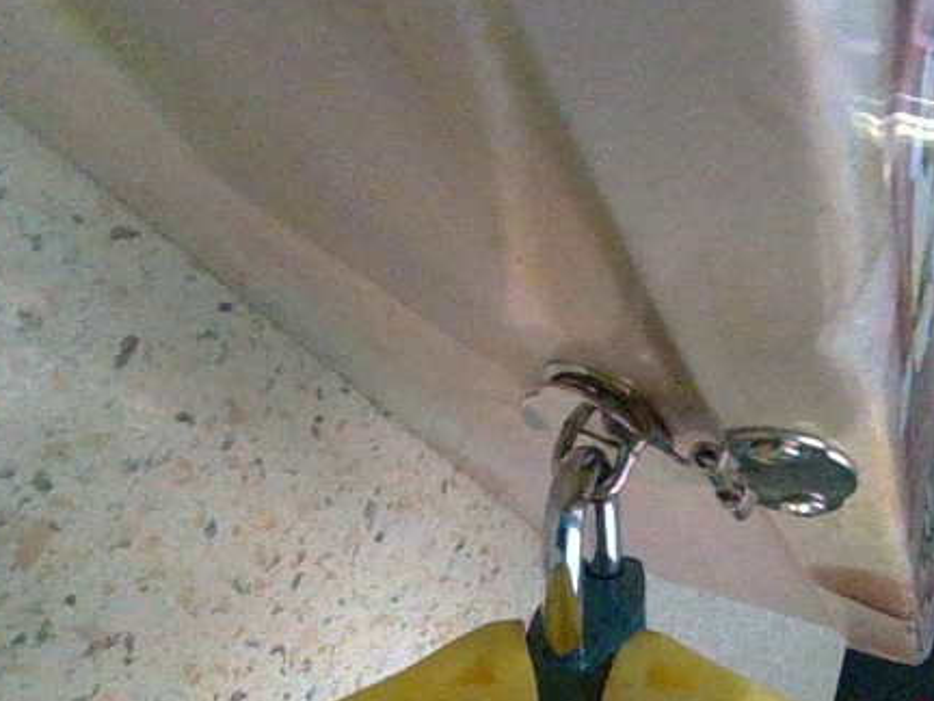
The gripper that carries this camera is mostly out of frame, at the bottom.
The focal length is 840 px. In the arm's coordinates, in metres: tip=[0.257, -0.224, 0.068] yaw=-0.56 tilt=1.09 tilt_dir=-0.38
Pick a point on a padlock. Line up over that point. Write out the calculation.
Padlock: pixel (571, 686)
Spot straight below the gripper: (217, 551)
Gap right in the image ≈ -0.007 m (measured in the arm's xy plane; from this camera angle, the point appears right of the landing spot)
Gap up in the image ≈ 0.005 m (measured in the arm's xy plane; from this camera angle, the point appears below the landing spot)
Image right, in the arm's axes = (cos(yaw), sin(yaw)) = (cos(-0.56), sin(-0.56)) = (0.847, -0.531)
Image up, in the arm's axes = (-sin(yaw), cos(yaw)) = (0.531, 0.847)
Move = gap right × image right + gap up × image up = -0.007 × (0.847, -0.531) + 0.005 × (0.531, 0.847) = (-0.003, 0.008) m
Target = tip + move = (0.257, -0.224) + (-0.003, 0.008) = (0.254, -0.216) m
Length of the move = √((-0.003)² + 0.008²) = 0.009 m
Lined up before the move (within 0.02 m)? 0.009 < 0.02, so yes
